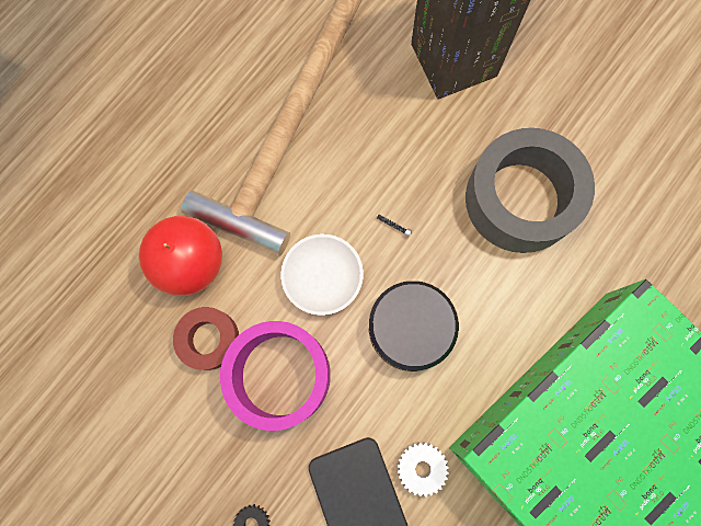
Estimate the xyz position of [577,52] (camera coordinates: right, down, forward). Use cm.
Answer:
(25.0, -23.2, 62.5)

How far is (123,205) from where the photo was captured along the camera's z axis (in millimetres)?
599

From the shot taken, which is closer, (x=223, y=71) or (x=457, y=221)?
(x=457, y=221)

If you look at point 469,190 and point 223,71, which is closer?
point 469,190

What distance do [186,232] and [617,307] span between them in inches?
15.18

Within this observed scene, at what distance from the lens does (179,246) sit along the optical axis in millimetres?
515

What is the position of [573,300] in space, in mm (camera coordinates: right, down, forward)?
(223, 38, 568)

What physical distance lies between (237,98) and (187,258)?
0.681 feet

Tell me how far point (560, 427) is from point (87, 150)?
21.44 inches

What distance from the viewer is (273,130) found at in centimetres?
58.7

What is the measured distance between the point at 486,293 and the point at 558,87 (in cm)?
24.3

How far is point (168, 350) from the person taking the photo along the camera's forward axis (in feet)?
1.859

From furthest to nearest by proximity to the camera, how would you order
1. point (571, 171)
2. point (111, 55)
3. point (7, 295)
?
1. point (111, 55)
2. point (7, 295)
3. point (571, 171)

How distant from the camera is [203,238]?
0.527m

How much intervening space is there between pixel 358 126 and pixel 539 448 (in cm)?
36.4

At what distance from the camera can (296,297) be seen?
0.561m

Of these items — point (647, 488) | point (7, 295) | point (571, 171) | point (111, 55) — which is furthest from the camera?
point (111, 55)

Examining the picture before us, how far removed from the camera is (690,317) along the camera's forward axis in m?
0.562

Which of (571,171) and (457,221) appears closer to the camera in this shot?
(571,171)

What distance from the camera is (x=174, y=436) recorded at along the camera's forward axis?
0.549m

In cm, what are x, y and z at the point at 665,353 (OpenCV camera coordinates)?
(26.3, 7.6, 47.4)

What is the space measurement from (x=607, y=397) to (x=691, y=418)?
0.069 metres

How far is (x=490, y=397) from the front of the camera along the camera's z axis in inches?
21.66
